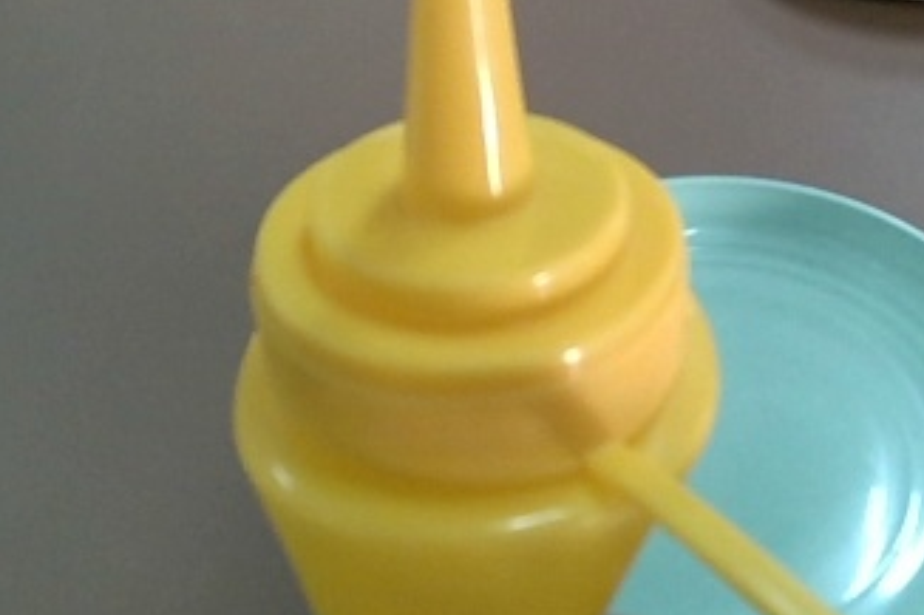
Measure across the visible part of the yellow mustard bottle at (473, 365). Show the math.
Physical span ≈ 3.9 cm
Edge pixels: (252, 268), (690, 461)
Span in the image = √((690 - 252)² + (461 - 268)²) = 479 px
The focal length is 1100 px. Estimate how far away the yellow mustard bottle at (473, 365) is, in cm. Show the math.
Depth = focal length × physical span / span in the image = 1100 × 3.9 / 479 = 9.0 cm
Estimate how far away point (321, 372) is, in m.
0.085
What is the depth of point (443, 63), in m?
0.087
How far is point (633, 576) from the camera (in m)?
0.298
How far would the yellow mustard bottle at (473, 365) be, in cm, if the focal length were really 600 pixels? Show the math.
Depth = focal length × physical span / span in the image = 600 × 3.9 / 479 = 4.9 cm
